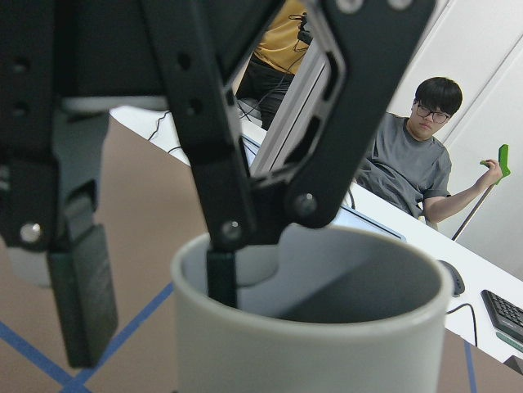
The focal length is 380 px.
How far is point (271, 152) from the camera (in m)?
0.580
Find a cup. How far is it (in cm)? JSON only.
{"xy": [340, 311], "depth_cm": 15.8}
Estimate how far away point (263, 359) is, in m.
0.091
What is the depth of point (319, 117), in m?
0.094
